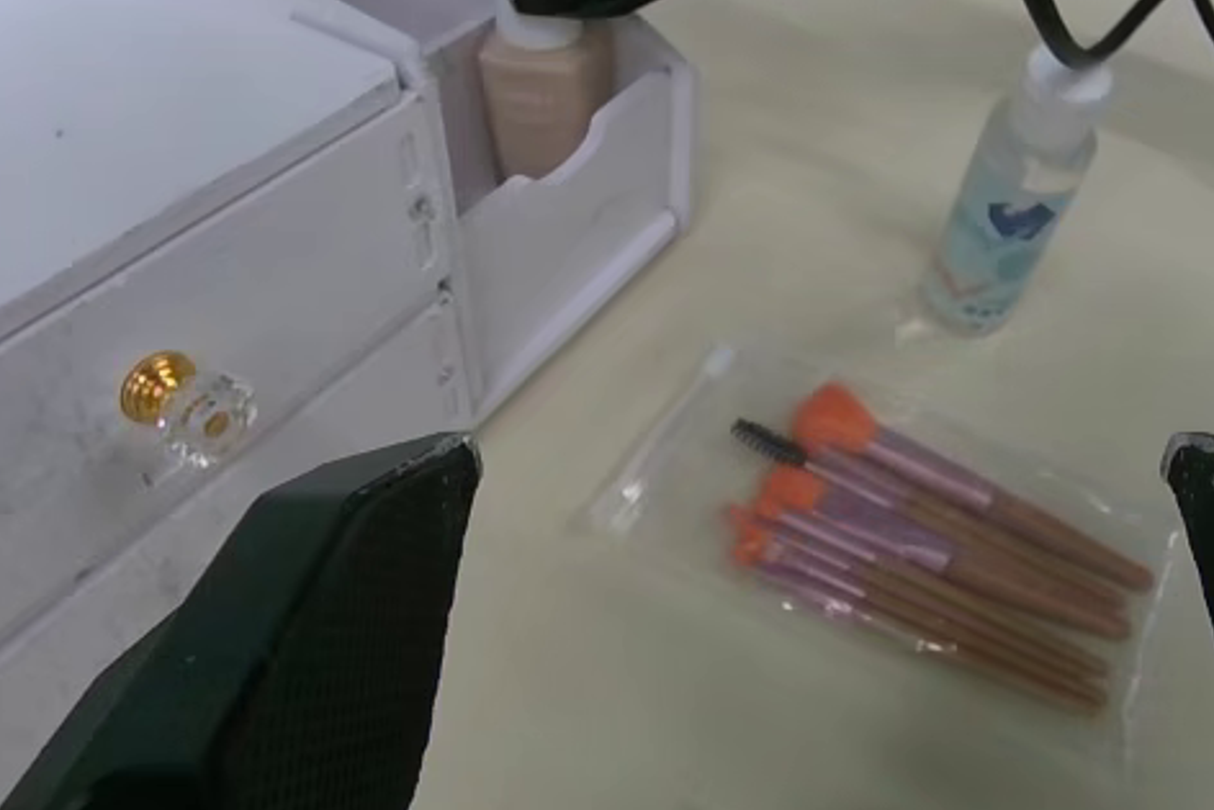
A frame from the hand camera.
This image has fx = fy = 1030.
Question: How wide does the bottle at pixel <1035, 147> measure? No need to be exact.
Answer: Just about 3 centimeters.

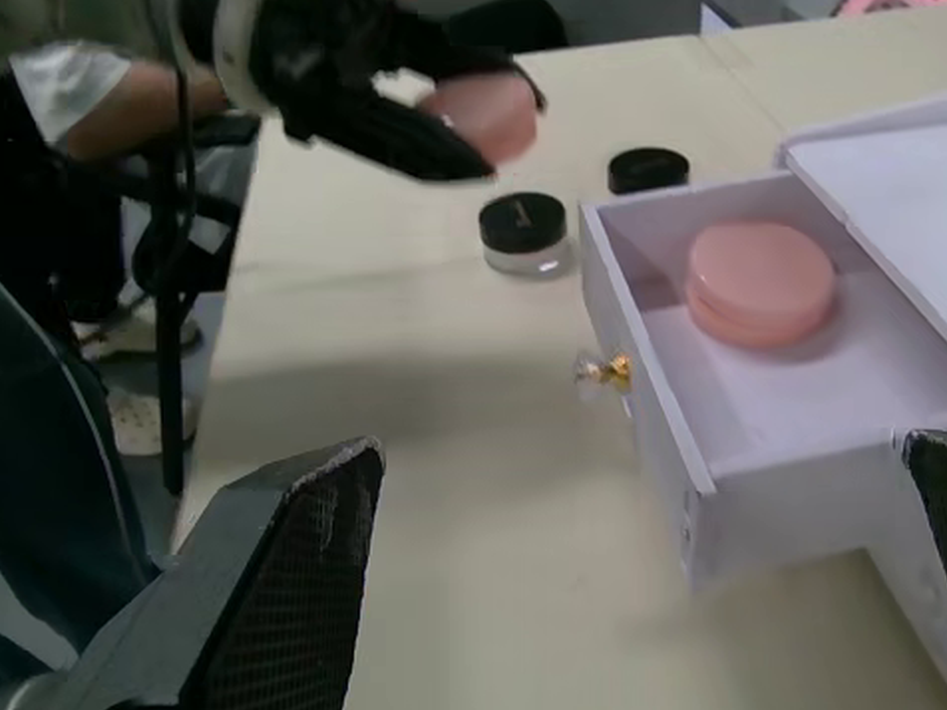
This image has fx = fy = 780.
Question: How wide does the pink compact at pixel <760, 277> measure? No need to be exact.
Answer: Just about 5 centimeters.

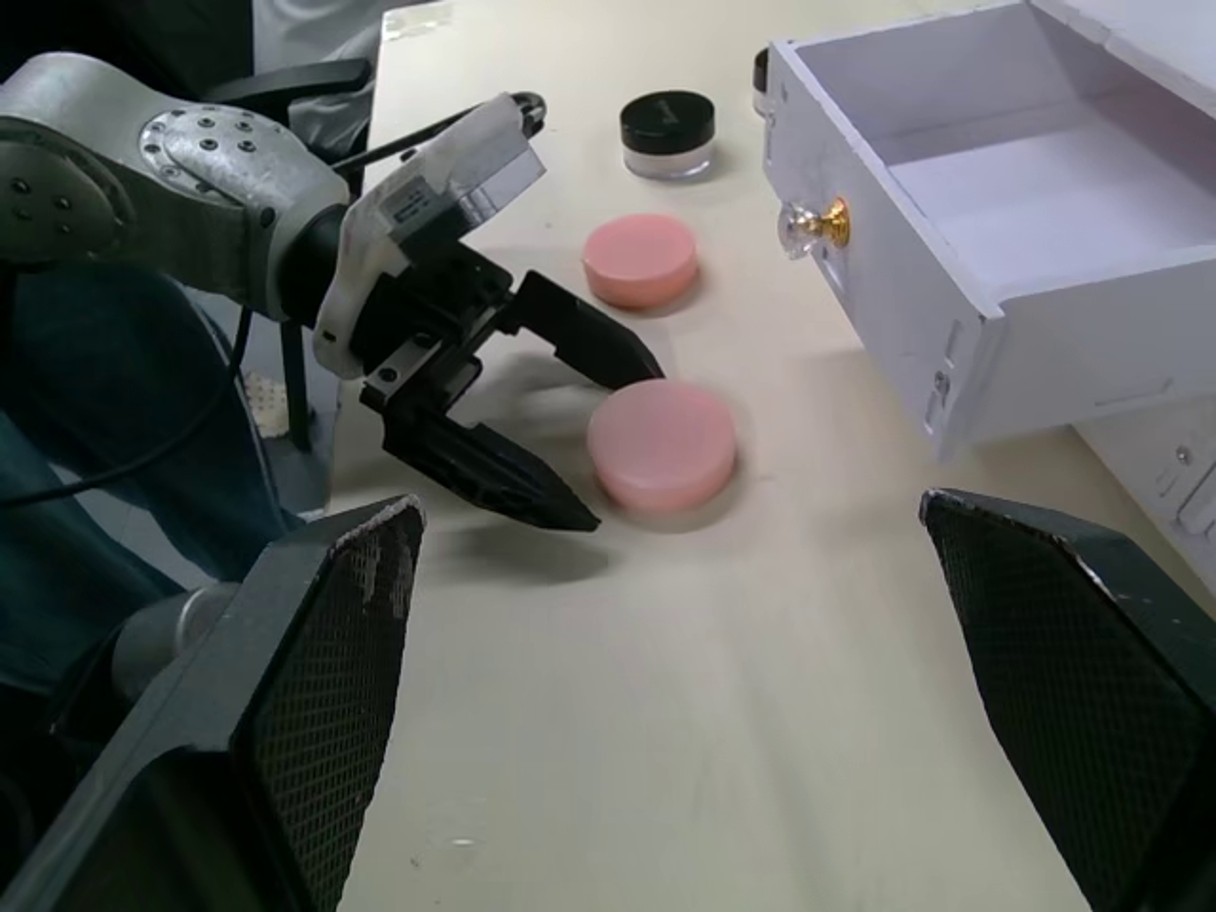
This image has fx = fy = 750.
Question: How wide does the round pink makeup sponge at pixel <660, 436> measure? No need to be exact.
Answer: Just about 5 centimeters.

